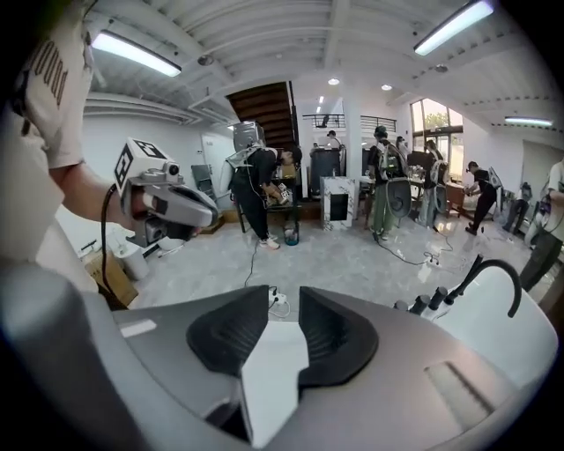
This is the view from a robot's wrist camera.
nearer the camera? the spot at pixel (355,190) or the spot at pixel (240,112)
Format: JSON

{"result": "spot at pixel (355,190)"}

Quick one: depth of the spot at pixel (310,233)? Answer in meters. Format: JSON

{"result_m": 2.08}

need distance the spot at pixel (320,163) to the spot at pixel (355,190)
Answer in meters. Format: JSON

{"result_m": 0.84}

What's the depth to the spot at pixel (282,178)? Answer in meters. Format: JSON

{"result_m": 2.10}

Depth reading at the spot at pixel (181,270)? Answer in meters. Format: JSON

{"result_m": 1.45}

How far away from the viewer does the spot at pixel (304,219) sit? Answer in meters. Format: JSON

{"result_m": 2.60}

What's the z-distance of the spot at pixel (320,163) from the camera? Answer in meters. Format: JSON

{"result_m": 2.38}

